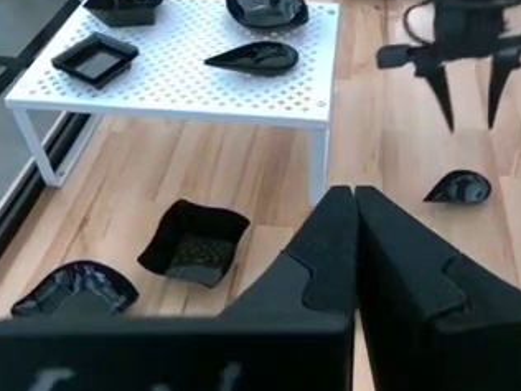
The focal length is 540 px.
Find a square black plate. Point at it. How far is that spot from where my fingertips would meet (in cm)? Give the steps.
Where the fingertips would meet: pixel (357, 215), depth ≈ 11.0 cm
Square black plate: pixel (99, 56), depth ≈ 54.3 cm
Forward = object depth - fingertip depth = 54.3 - 11.0 = 43.3 cm
Right of the fingertips ≈ -22.2 cm
Down from the fingertips ≈ -8.6 cm
Straight-line distance = √(forward² + right² + down²) = √(43.3² + (-22.2)² + (-8.6)²) = 49.4 cm
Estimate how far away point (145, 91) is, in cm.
52.4
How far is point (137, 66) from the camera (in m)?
0.550
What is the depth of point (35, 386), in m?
0.034
